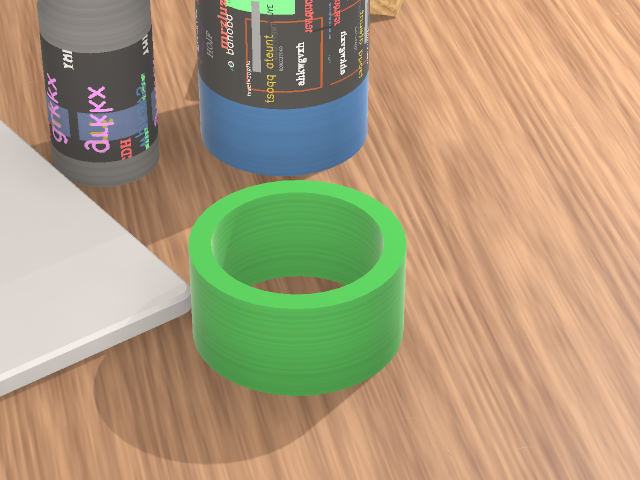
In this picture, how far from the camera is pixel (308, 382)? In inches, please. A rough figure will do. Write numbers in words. Thirty-one inches.
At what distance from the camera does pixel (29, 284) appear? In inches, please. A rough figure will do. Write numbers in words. Thirty-three inches.
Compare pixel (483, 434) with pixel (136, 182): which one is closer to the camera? Pixel (483, 434).
